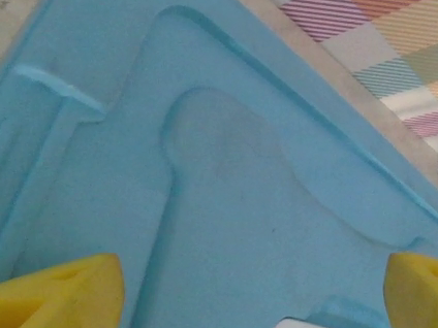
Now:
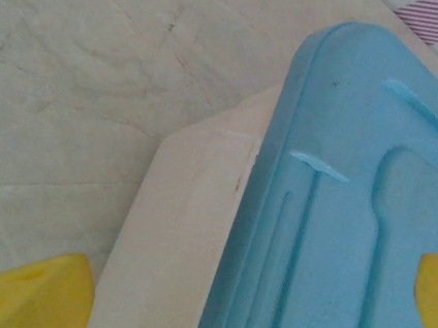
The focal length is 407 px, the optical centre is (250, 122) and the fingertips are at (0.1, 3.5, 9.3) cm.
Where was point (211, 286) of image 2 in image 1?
out of view
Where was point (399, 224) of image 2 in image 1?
[199, 170]
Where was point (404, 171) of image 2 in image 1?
[207, 112]
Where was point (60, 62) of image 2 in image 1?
out of view
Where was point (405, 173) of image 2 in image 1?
[209, 114]
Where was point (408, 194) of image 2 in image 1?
[216, 140]
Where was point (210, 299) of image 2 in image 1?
out of view
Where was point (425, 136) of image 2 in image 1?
[244, 81]
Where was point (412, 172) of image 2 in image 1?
[221, 115]
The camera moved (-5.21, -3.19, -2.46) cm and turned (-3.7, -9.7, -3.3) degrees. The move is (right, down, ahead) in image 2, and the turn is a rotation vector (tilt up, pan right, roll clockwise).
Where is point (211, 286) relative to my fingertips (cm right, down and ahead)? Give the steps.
Match in image 1: out of view, so can't triangulate
Estimated depth ≈ 11.8 cm
Right of the camera = (x - centre x) · depth / focal length = (211 - 250) · 11.8 / 407 = -1.1 cm
Down from the camera = (y - centre y) · depth / focal length = (286 - 122) · 11.8 / 407 = 4.8 cm
Offset = (right, down, depth) - fingertips = (-1.1, 4.8, 11.8) - (0.1, 3.5, 9.3) = (-1.2, 1.3, 2.5) cm
Between the fingers? no
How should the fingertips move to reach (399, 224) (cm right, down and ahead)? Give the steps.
Match in image 1: (199, 170)
Lens distortion: small
With the camera's turn undone = (199, 170) rotated by (3.7, 9.7, 3.3) degrees = (266, 142)
Parallax in x = 266 - 399 = -133 px
Pixels from centre = 266 - 250 = 16 px
Depth = (focal length · move right - pixels from centre · move ahead) / parallax = (407 · (-5.21) - 16 · (-2.46)) / (-133) = (-2120.47 - (-39.36)) / (-133) = -2081.11 / (-133) = 15.6 cm
Right of the camera = (x - centre x) · depth / focal length = (399 - 250) · 15.6 / 407 = 5.7 cm
Down from the camera = (y - centre y) · depth / focal length = (224 - 122) · 15.6 / 407 = 3.9 cm
Offset = (right, down, depth) - fingertips = (5.7, 3.9, 15.6) - (0.1, 3.5, 9.3) = (5.6, 0.4, 6.3) cm
Between the fingers? no
